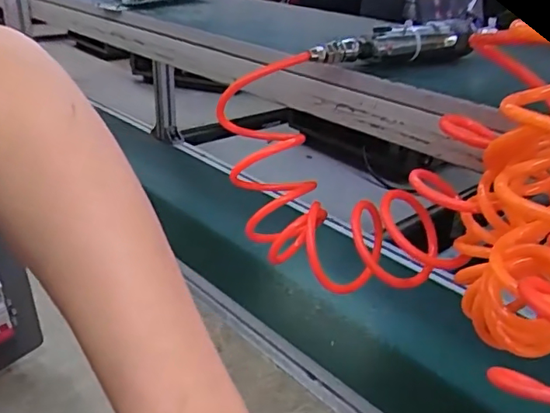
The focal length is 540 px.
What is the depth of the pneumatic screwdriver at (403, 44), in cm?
56.9
